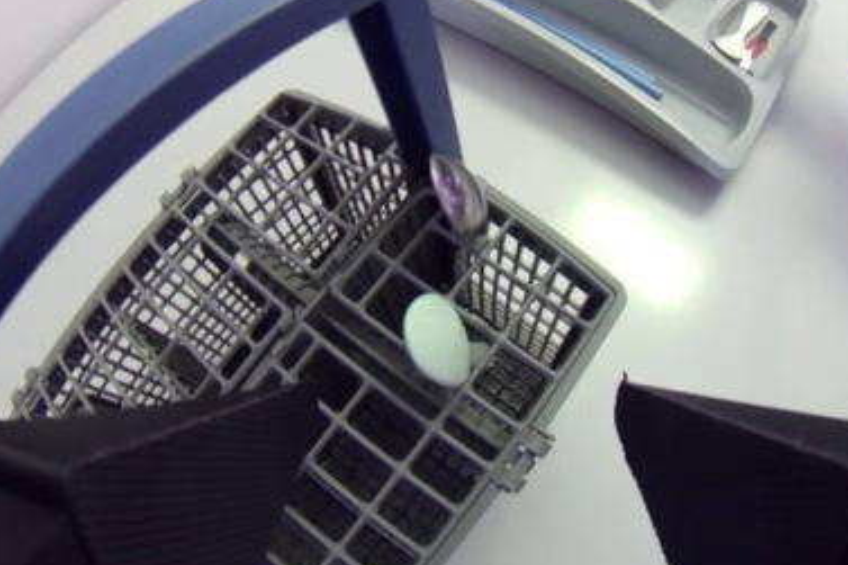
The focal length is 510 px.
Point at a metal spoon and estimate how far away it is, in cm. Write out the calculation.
Position in the image: (450, 183)
Opposite edges: (448, 156), (474, 235)
Size in pixels = √((474 - 448)² + (235 - 156)²) = 83 px
Real size ≈ 2.2 cm
Depth = focal length · real size / size in pixels = 510 · 2.2 / 83 = 13.5 cm
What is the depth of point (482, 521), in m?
0.224
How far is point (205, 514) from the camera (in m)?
0.062
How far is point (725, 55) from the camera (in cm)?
33.2
